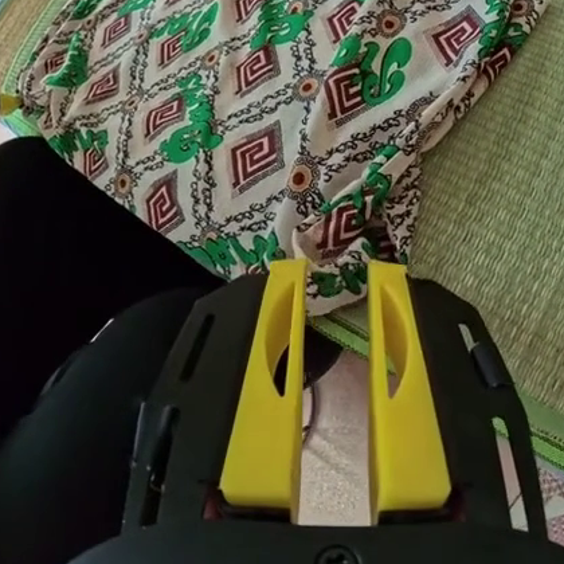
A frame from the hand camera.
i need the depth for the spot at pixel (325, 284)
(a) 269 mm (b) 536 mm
(a)
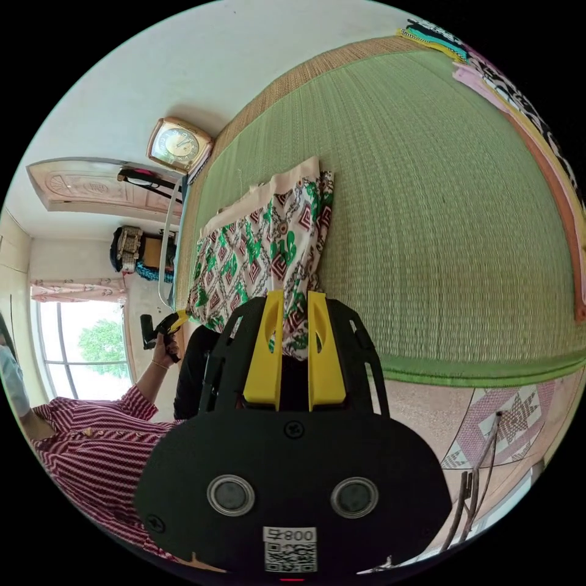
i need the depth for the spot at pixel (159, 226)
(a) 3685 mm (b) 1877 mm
(b)
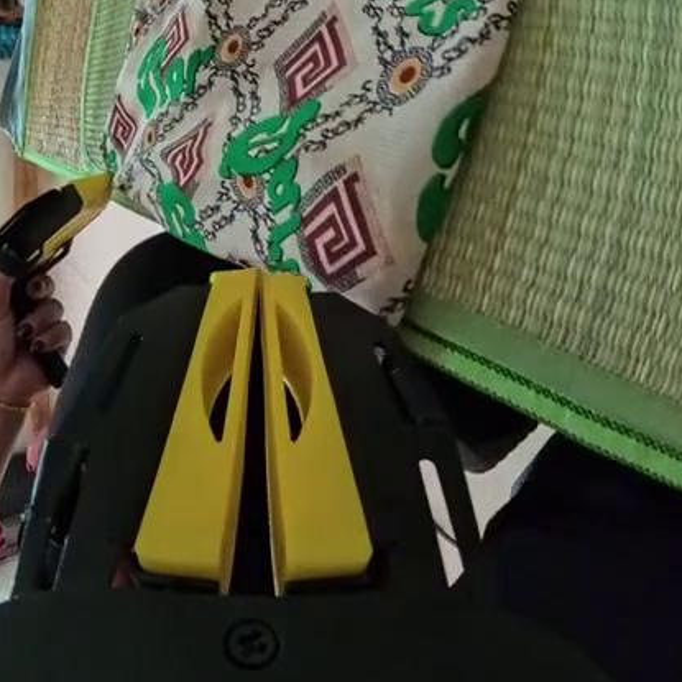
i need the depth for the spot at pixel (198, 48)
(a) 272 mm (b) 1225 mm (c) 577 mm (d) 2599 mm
(a)
